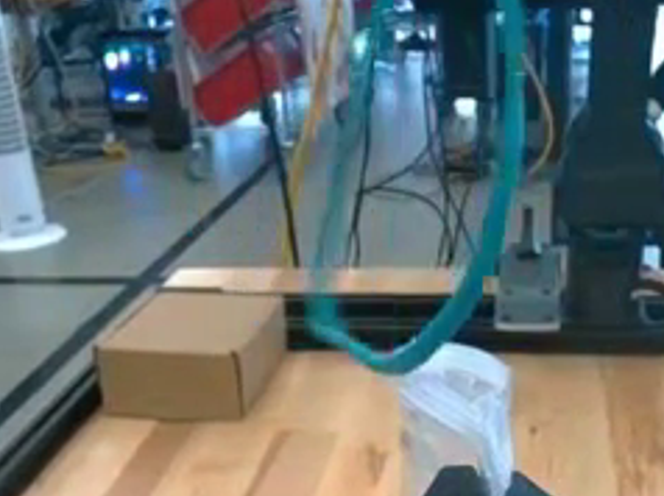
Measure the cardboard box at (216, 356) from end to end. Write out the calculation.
True span: about 12.7 cm
Edge pixels: (99, 356), (280, 356)
Span in the image = 280 - 99 = 181 px
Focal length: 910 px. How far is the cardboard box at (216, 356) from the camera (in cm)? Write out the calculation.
Depth = focal length * true span / span in the image = 910 * 12.7 / 181 = 63.9 cm
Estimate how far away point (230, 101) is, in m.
3.72
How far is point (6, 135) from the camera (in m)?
3.16
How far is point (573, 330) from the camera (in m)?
0.69
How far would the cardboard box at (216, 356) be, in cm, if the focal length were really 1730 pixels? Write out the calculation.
Depth = focal length * true span / span in the image = 1730 * 12.7 / 181 = 121.4 cm
